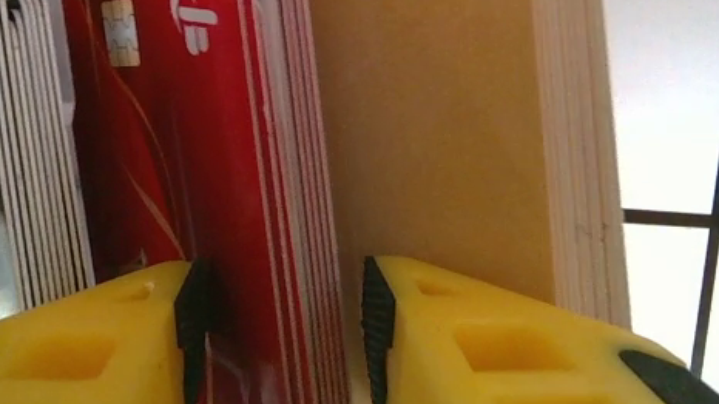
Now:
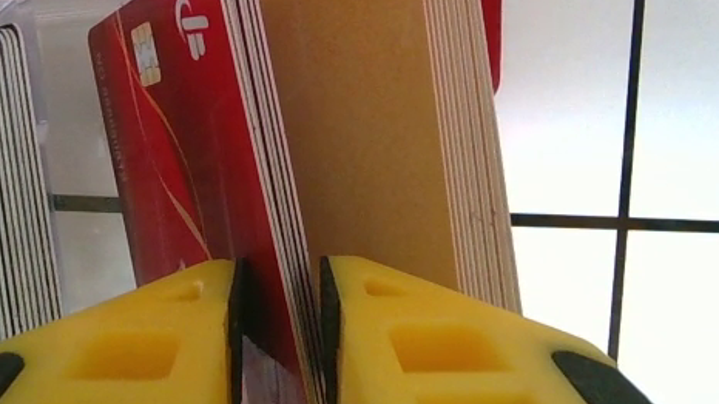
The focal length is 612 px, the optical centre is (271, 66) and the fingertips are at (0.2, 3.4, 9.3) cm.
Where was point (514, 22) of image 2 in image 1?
out of view
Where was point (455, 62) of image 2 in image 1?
[566, 37]
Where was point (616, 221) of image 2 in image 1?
[709, 219]
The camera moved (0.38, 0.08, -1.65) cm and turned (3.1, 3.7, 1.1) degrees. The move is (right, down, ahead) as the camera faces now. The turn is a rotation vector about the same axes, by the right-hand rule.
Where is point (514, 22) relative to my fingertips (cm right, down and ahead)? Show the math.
In image 1: out of view, so can't triangulate
Depth by eye ≈ 17.8 cm
Right of the camera = (x - centre x) * depth / focal length = (514 - 271) * 17.8 / 612 = 7.1 cm
Down from the camera = (y - centre y) * depth / focal length = (22 - 66) * 17.8 / 612 = -1.3 cm
From the fingertips = (right, down, depth) - fingertips = (7.1, -1.3, 17.8) - (0.2, 3.4, 9.3) = (6.9, -4.7, 8.5) cm
Would the fingertips close on that exact spot? no
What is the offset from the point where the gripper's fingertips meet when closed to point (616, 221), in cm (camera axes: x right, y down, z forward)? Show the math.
In image 1: (709, 219)
Lens distortion: small
Without the rotation = (709, 219) rotated by (-3.1, -3.7, -1.1) degrees = (661, 239)
Shift in x = 661 - 616 = 45 px
Pixels from centre = 661 - 271 = 390 px
Depth = (focal length * move right - pixels from centre * move ahead) / shift = (612 * 0.38 - 390 * (-1.65)) / 45 = (232.56 - (-643.5)) / 45 = 876.06 / 45 = 19.5 cm
Right of the camera = (x - centre x) * depth / focal length = (616 - 271) * 19.5 / 612 = 11.0 cm
Down from the camera = (y - centre y) * depth / focal length = (221 - 66) * 19.5 / 612 = 4.9 cm
From the fingertips = (right, down, depth) - fingertips = (11.0, 4.9, 19.5) - (0.2, 3.4, 9.3) = (10.8, 1.5, 10.2) cm
Would the fingertips close on that exact spot? no
